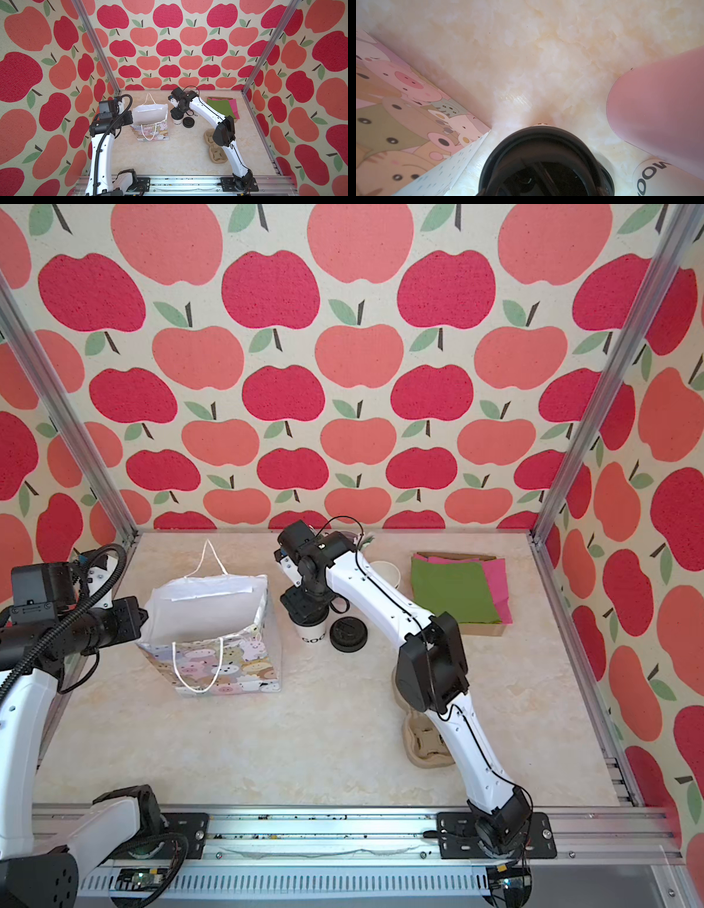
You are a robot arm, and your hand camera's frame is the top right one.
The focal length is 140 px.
1. vertical gripper-frame offset to the pink holder at (672, 102)? I need it in millimetres. Positive means down.
-51
2. What's the fingertip-to-target distance if the target is the black sip lid at (540, 170)? I need it in millimetres.
24
3. Quick check: fingertips to the pink holder at (672, 102), along the approach axis, how far? I need it in millimetres.
33
4. Determine whether the pink holder at (672, 102) is positioned to the right of the gripper in the frame. Return a boolean.
true
